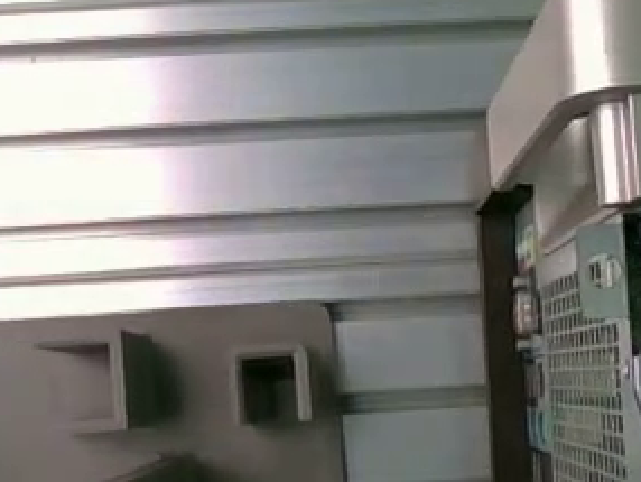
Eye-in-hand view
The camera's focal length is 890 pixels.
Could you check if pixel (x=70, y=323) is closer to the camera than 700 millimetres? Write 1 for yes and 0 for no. 1
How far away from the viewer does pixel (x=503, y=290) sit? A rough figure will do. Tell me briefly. About 359 millimetres.
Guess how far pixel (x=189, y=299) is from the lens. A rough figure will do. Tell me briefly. 384 millimetres from the camera.
